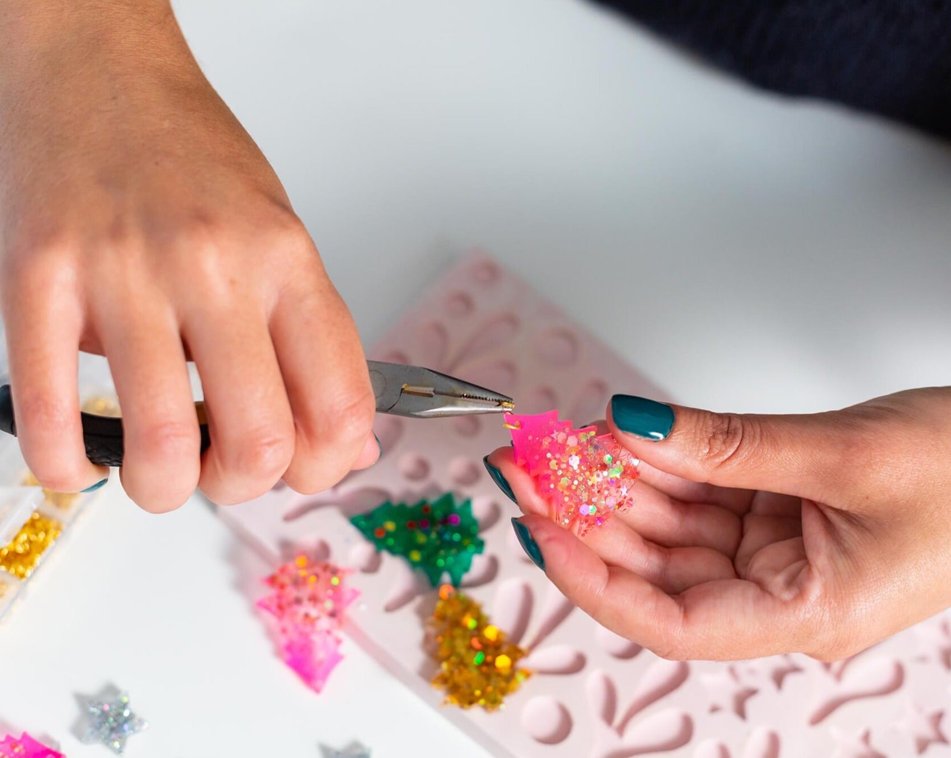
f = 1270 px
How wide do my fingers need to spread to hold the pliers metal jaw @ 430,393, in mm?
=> 11 millimetres
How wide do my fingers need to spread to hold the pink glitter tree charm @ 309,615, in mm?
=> 24 millimetres
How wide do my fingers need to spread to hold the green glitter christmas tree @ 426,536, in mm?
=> 24 millimetres
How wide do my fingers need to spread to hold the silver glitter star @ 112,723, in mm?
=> 15 millimetres
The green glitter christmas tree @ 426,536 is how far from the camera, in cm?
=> 36.5 centimetres
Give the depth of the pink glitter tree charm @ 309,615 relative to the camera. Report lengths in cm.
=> 35.2 centimetres
